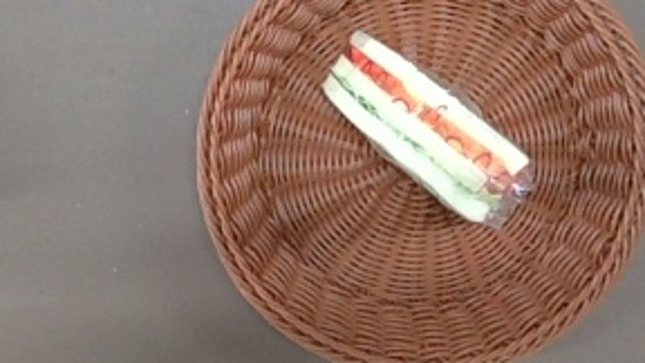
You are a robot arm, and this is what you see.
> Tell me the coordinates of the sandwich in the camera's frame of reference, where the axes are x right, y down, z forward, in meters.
(0.061, -0.039, 0.506)
